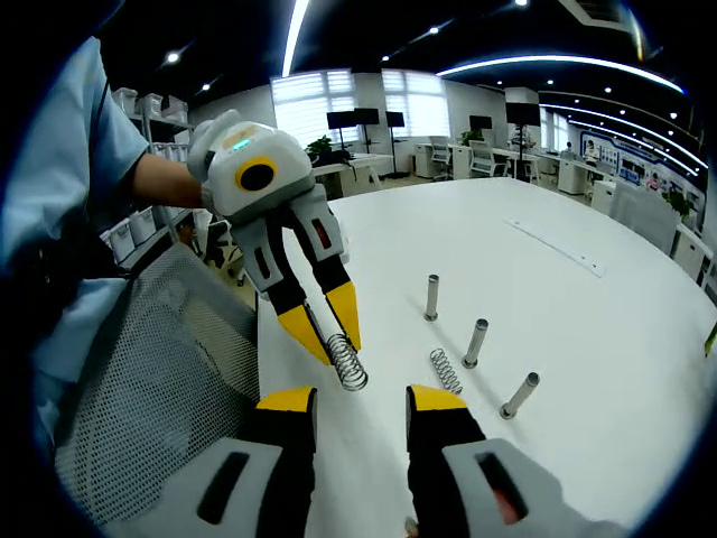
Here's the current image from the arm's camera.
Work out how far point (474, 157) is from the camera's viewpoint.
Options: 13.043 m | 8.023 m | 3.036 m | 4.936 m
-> 3.036 m
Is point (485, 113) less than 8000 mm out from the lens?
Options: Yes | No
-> Yes
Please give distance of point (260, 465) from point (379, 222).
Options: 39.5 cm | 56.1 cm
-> 56.1 cm
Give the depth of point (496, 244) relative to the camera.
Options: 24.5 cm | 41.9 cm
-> 41.9 cm
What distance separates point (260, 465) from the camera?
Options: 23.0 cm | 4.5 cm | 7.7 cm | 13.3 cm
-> 4.5 cm
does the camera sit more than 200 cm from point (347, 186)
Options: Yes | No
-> Yes
